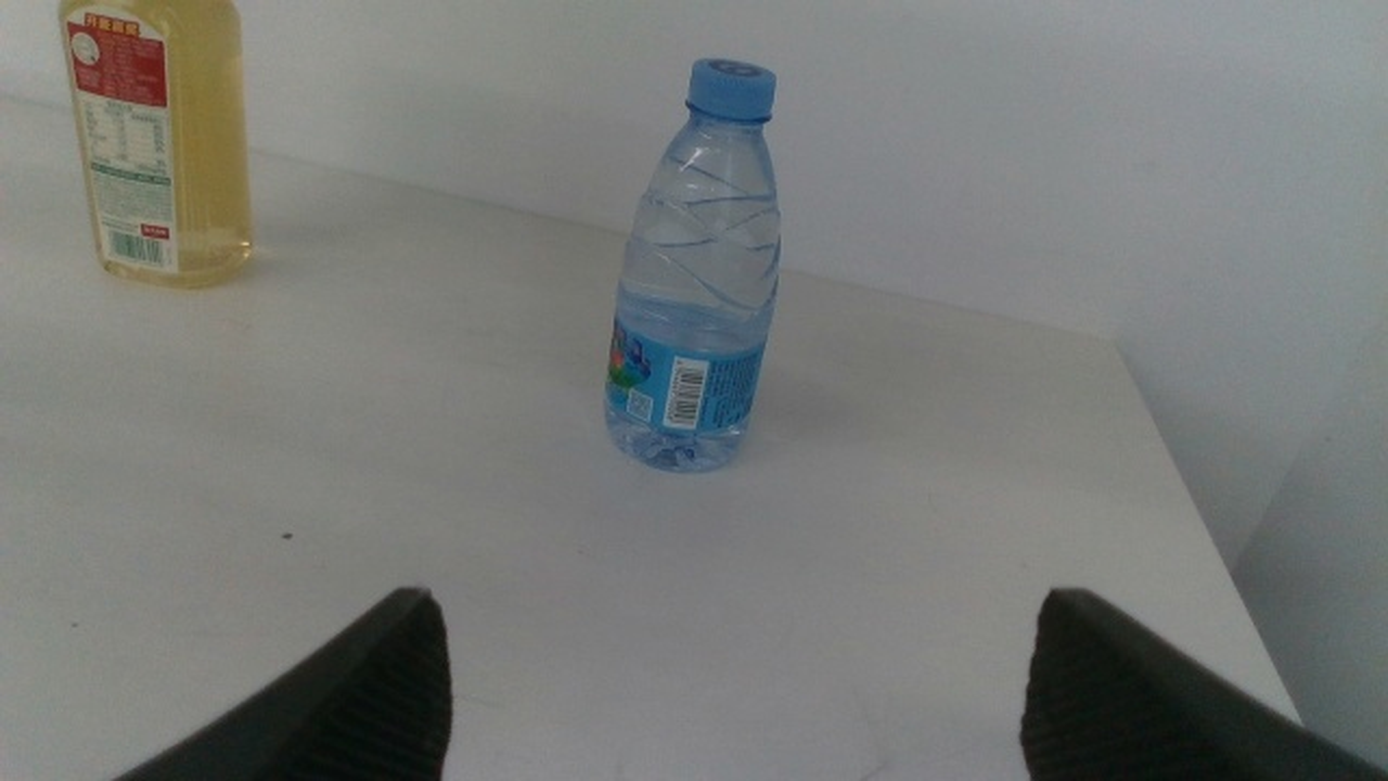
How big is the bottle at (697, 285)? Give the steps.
True span: about 16.6 cm
Opposite edges: (663, 467), (740, 64)
Apparent span = sqrt((740 - 663)^2 + (467 - 64)^2) = 410 px
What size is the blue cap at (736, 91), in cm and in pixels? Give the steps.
True span: about 3.1 cm
Opposite edges: (689, 82), (772, 98)
Apparent span = sqrt((772 - 689)^2 + (98 - 82)^2) = 85 px
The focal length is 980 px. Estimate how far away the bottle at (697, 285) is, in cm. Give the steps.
Distance = focal length * true span / apparent span = 980 * 16.6 / 410 = 39.7 cm
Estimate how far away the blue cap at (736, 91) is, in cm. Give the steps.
Distance = focal length * true span / apparent span = 980 * 3.1 / 85 = 35.7 cm
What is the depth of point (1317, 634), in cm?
59.8
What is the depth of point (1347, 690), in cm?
56.1
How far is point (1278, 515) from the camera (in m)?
0.660
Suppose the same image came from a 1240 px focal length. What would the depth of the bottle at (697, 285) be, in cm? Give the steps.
Distance = focal length * true span / apparent span = 1240 * 16.6 / 410 = 50.2 cm
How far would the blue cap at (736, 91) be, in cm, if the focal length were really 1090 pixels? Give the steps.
Distance = focal length * true span / apparent span = 1090 * 3.1 / 85 = 39.8 cm
